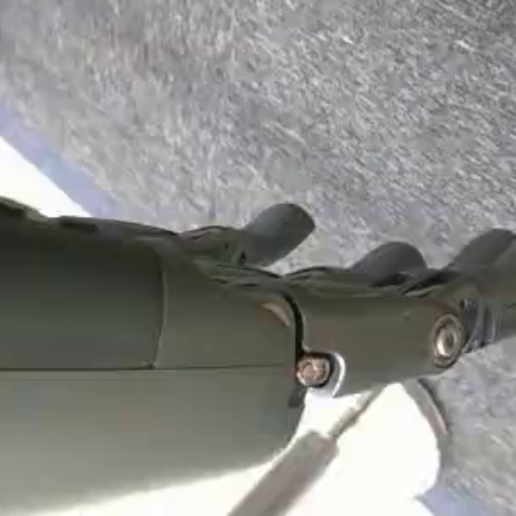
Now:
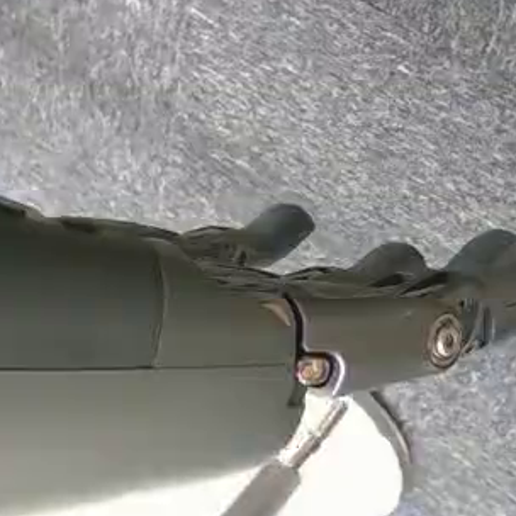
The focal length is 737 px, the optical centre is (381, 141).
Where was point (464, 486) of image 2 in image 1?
[501, 470]
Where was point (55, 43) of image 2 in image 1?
[111, 5]
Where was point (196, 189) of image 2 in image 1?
[245, 157]
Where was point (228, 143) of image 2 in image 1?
[279, 112]
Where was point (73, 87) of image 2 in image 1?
[128, 50]
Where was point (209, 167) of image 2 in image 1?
[260, 136]
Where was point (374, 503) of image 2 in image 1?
[410, 479]
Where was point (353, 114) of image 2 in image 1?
[409, 89]
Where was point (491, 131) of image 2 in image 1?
out of view
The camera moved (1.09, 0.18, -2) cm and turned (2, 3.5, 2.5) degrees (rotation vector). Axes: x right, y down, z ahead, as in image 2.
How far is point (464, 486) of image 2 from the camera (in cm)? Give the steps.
In image 1: (501, 470)
Lens distortion: small
Corrected for the turn = (501, 470) rotated by (-2, -3.5, -2.5) degrees = (472, 494)
Disparity in x = 472 − 464 = 8 px, too small to triangulate
Depth ≈ 109.6 cm
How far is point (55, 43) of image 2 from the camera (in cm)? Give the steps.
In image 1: (111, 5)
Lens distortion: small
Corrected for the turn = (111, 5) rotated by (-2, -3.5, -2.5) degrees = (55, 41)
Disparity in y = 41 − 43 = -2 px, too small to triangulate
Depth ≈ 108.6 cm
